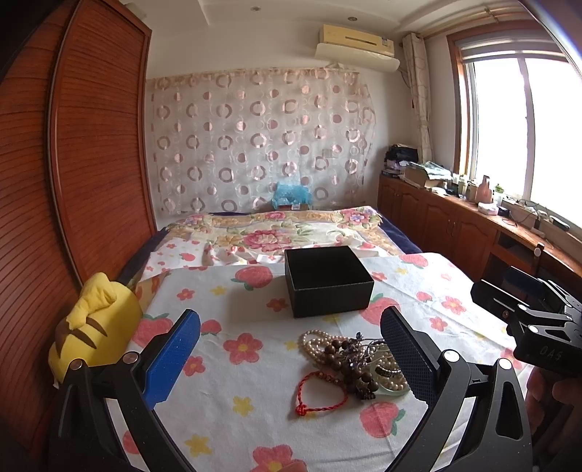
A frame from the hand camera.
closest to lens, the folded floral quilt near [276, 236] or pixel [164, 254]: pixel [164, 254]
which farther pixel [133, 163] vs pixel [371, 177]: pixel [371, 177]
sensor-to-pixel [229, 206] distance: 218 centimeters
